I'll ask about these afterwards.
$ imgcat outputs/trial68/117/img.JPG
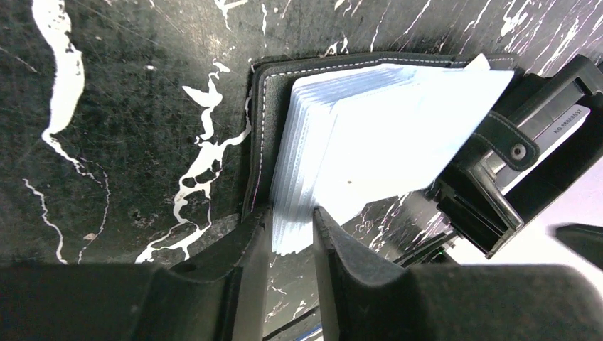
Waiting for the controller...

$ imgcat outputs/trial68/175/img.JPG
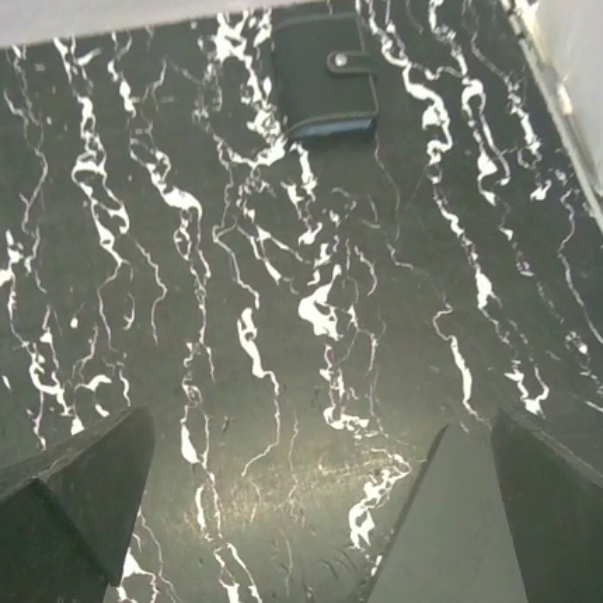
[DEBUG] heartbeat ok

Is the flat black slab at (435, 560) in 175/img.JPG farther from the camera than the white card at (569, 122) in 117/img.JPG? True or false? True.
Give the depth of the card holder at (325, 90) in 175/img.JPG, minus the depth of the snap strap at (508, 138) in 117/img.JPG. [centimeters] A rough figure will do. 29 centimetres.
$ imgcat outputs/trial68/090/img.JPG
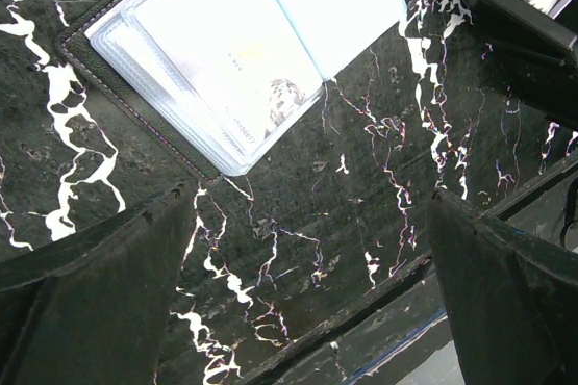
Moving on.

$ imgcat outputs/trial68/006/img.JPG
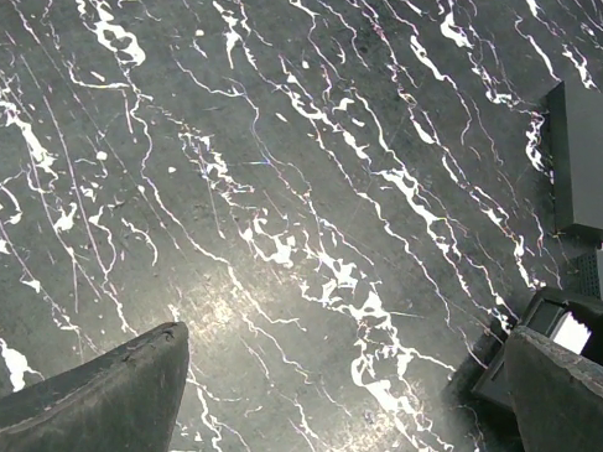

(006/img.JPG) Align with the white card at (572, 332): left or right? Right.
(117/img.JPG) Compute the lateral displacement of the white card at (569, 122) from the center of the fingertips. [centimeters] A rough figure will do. 20 centimetres right.
